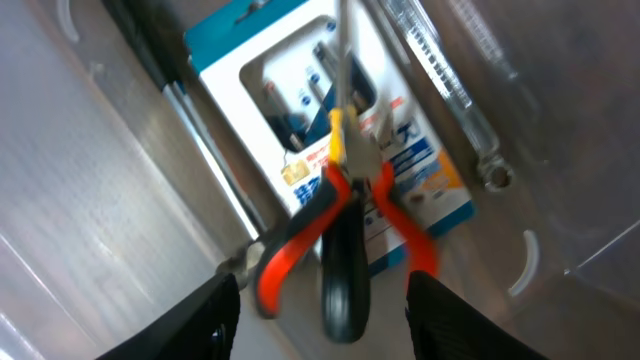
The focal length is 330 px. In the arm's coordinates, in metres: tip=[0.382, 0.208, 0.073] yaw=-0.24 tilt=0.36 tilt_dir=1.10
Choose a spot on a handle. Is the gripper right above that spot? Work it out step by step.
Handle: at (316, 215)
Where the gripper would land: (304, 230)
Gap right in the image ≈ 0.002 m
Gap up in the image ≈ 0.019 m
Image right, in the arm's axes = (cos(yaw), sin(yaw)) = (cos(-0.24), sin(-0.24)) = (0.971, -0.238)
Image up, in the arm's axes = (-sin(yaw), cos(yaw)) = (0.238, 0.971)
Move = gap right × image right + gap up × image up = 0.002 × (0.971, -0.238) + 0.019 × (0.238, 0.971) = (0.006, 0.018) m
Goal = tip + move = (0.382, 0.208) + (0.006, 0.018) = (0.388, 0.226) m
Distance to move = √(0.006² + 0.018²) = 0.019 m
Lined up (within 0.02 m)? 0.019 < 0.02, so yes
